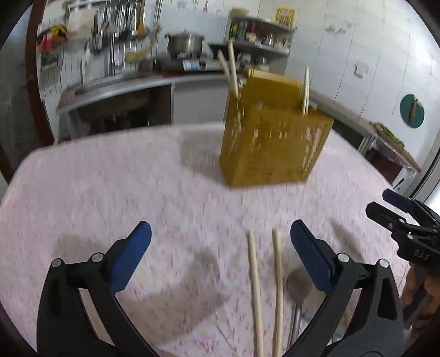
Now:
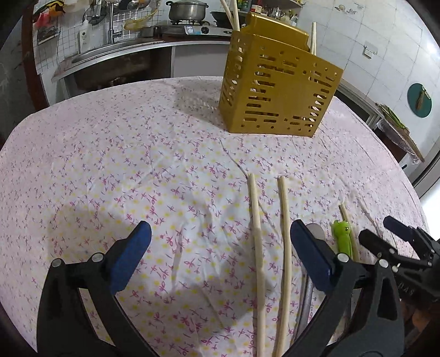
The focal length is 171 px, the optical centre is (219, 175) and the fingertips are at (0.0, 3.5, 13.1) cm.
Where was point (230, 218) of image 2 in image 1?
[233, 267]
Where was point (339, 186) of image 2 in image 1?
[328, 228]
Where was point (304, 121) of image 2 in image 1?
[297, 171]
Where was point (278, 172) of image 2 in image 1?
[273, 225]
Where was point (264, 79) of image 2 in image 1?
[260, 142]
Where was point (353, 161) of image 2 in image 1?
[343, 199]
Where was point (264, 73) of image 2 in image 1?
[260, 137]
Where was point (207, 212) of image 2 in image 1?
[215, 263]
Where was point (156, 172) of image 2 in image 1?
[171, 232]
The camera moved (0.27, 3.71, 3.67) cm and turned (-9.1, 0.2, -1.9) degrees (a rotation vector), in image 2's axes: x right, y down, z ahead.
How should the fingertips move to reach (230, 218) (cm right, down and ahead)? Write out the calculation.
In image 1: (233, 267)
Lens distortion: too large to triangulate
Depth by eye ≈ 14.3 cm
Right of the camera = (x - centre x) · depth / focal length = (230 - 219) · 14.3 / 171 = 0.9 cm
Down from the camera = (y - centre y) · depth / focal length = (218 - 175) · 14.3 / 171 = 3.6 cm
Offset = (right, down, depth) - fingertips = (0.9, 3.6, 14.3) - (0.0, 3.5, 13.1) = (0.9, 0.1, 1.2) cm
Would the fingertips close on that exact spot? maybe
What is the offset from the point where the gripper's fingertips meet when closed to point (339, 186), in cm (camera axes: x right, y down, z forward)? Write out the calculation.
In image 1: (328, 228)
Lens distortion: significant, but it mostly cancels in the depth
Corrected for the turn = (328, 228) rotated by (9.1, -0.2, 1.9) degrees = (322, 203)
Shift in x = 322 - 339 = -17 px
Pixels from centre = 322 - 219 = 103 px
Depth = (focal length · move right - pixels from centre · move ahead) / shift = (171 · 0.27 - 103 · 3.67) / (-17) = (46.17 - 378.01) / (-17) = -331.84 / (-17) = 19.5 cm
Right of the camera ≈ 16.7 cm
Down from the camera ≈ 1.6 cm
Offset = (right, down, depth) - fingertips = (16.7, 1.6, 19.5) - (0.0, 3.5, 13.1) = (16.7, -1.9, 6.4) cm
Would the fingertips close on that exact spot? no
